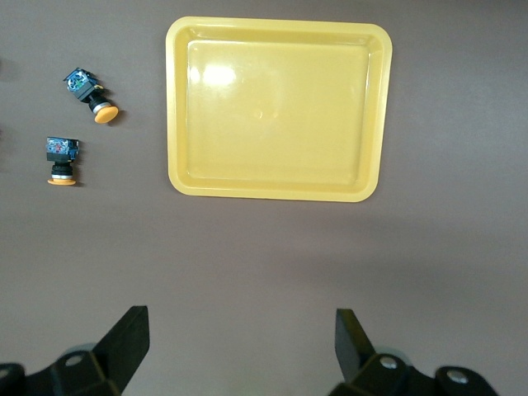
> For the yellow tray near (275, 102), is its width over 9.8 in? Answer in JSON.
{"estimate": true}
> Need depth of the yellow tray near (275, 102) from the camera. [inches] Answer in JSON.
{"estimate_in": 20.1}
